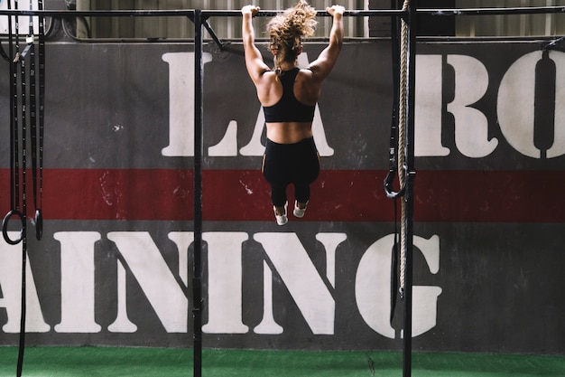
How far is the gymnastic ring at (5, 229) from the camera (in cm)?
292.0
